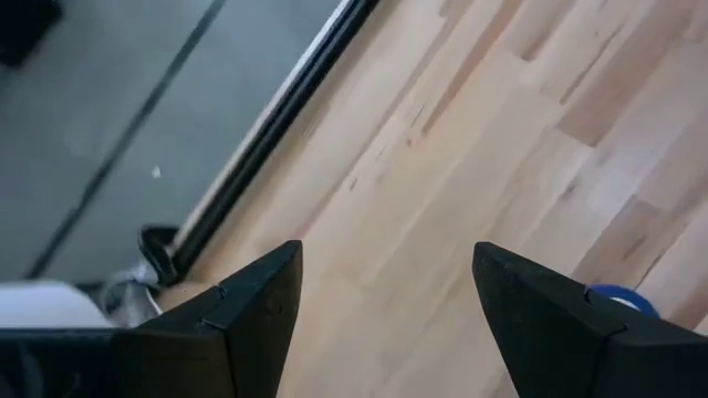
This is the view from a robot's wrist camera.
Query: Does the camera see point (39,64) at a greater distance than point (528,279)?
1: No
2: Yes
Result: 2
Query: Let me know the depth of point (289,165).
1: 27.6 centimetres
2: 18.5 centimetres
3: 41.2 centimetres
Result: 3
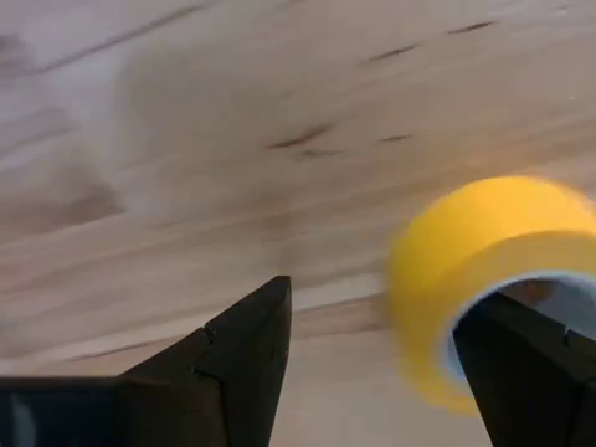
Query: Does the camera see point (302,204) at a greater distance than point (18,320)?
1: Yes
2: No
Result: 2
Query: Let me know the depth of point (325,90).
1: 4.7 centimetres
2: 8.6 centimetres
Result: 2
